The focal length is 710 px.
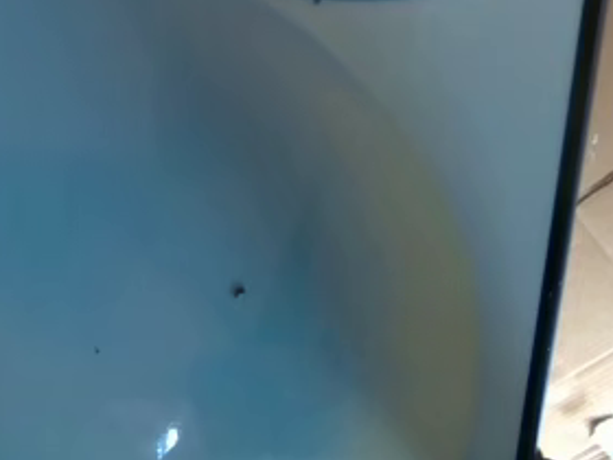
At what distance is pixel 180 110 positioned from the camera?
70 millimetres

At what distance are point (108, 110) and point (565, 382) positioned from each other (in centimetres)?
100.6

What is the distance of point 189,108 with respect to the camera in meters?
0.070

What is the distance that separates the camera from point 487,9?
6.9 centimetres

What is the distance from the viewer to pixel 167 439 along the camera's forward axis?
0.082 meters

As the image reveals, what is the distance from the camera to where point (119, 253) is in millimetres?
74

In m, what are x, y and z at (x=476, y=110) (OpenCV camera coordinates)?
(0.017, -0.012, 0.073)

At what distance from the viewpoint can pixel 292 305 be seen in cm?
7.8

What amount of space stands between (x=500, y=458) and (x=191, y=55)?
5.8 cm

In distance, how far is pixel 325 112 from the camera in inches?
2.83

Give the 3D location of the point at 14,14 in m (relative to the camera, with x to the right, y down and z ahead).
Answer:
(-0.028, -0.021, 0.066)

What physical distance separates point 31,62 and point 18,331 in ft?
0.095

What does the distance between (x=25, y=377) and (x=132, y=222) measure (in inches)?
0.88

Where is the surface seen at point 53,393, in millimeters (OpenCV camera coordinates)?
(-29, 19, 78)

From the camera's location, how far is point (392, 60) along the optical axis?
0.071m

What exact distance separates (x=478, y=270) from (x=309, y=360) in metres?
0.021

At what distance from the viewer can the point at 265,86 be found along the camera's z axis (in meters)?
0.071

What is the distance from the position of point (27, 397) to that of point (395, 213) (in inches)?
1.80
